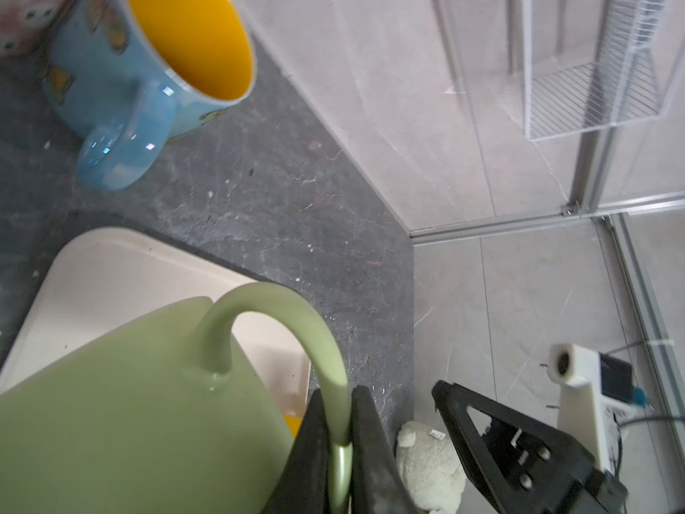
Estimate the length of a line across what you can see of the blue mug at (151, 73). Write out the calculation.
Physical size ≈ 13.3 cm
Edge pixels: (56, 111), (248, 36)
Size in pixels = √((248 − 56)² + (111 − 36)²) = 206 px
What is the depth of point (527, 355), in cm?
67.0
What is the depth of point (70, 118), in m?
0.188
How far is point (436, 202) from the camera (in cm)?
74.2
